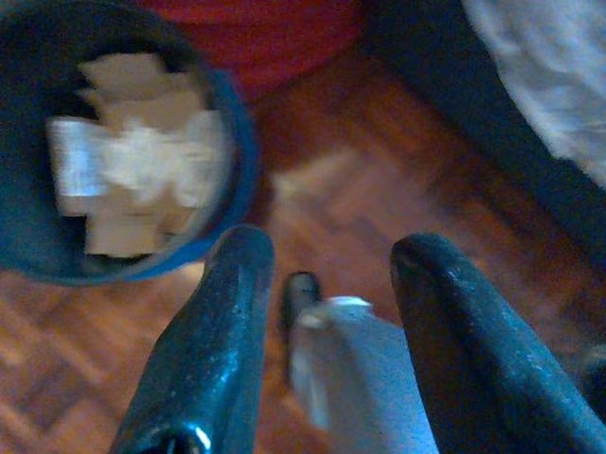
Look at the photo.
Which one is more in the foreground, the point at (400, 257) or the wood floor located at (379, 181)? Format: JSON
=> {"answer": "point at (400, 257)"}
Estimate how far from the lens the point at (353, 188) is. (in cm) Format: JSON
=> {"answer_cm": 65.4}
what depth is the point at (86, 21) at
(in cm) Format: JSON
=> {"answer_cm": 37.8}
